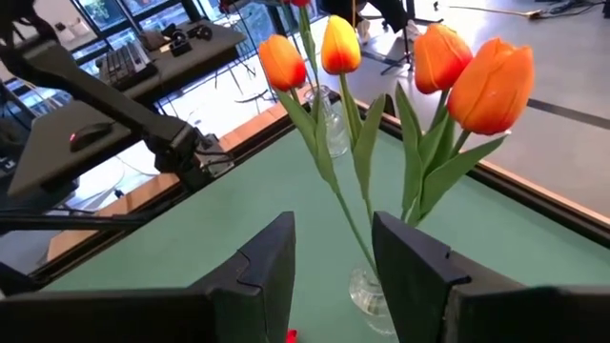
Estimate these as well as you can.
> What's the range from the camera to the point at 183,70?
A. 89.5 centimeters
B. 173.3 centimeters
A.
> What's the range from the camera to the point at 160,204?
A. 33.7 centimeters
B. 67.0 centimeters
B.
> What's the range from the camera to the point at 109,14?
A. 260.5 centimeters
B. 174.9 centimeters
A.
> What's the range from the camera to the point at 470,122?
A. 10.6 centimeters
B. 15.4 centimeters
B.
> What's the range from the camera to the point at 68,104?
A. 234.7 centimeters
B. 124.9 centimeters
B.
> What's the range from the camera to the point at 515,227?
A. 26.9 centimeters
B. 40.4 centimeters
B.
